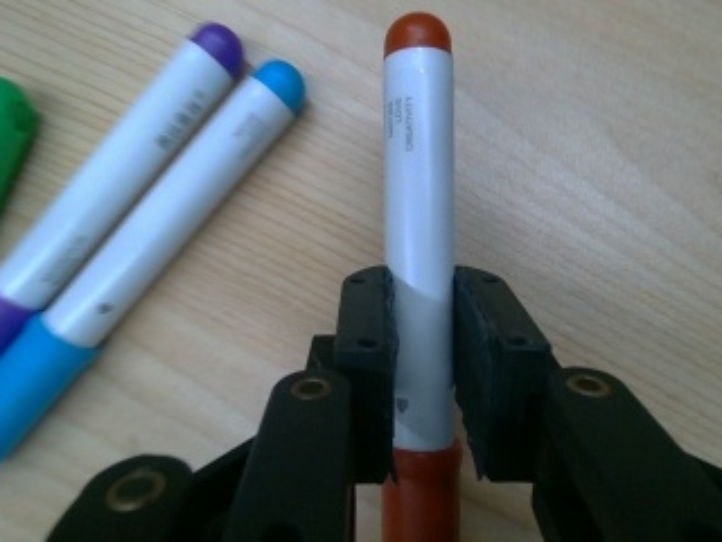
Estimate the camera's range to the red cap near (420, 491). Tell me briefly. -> Its depth is about 8.7 cm.
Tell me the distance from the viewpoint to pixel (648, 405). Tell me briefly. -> Around 12.2 cm.
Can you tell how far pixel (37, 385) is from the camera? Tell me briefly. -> Depth: 12.4 cm.
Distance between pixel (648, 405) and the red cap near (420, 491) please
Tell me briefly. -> Looks like 7.2 cm.
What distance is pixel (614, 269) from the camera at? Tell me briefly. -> I'd say 12.6 cm.
